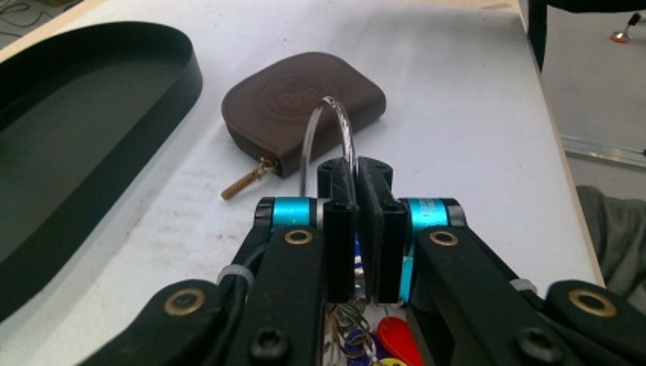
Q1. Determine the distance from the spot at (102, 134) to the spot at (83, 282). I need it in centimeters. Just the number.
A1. 12.5

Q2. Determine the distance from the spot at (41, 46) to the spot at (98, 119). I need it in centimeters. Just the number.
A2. 9.7

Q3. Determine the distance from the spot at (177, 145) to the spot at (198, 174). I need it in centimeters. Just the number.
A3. 3.7

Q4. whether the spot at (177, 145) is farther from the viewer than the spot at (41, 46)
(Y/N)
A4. N

